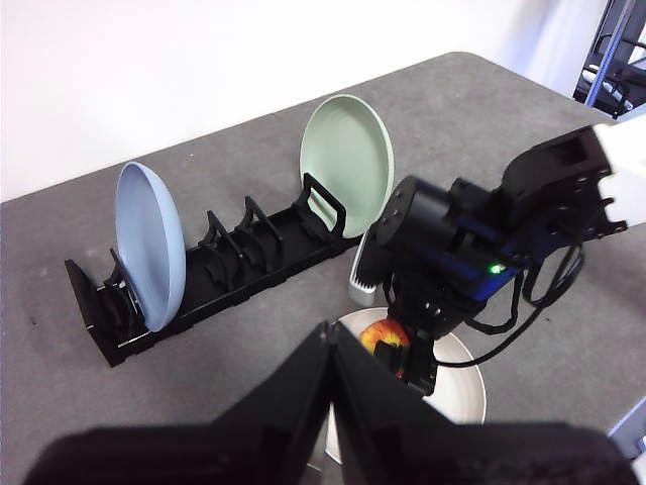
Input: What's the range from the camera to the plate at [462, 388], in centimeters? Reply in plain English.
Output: The camera is separated from the plate at [462, 388] by 51.1 cm.
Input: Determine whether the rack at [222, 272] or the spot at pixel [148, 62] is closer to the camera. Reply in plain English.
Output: From the camera's viewpoint, the closer of the rack at [222, 272] and the spot at pixel [148, 62] is the rack at [222, 272].
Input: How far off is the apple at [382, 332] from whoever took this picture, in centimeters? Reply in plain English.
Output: Relative to the camera, the apple at [382, 332] sits at a depth of 39.5 cm.
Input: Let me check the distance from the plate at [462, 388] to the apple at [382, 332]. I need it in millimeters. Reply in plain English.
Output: Measured point to point, the plate at [462, 388] and the apple at [382, 332] are 176 mm apart.
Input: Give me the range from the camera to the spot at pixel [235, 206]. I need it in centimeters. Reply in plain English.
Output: The spot at pixel [235, 206] is at a depth of 74.4 cm.
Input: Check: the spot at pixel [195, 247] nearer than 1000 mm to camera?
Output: Yep.
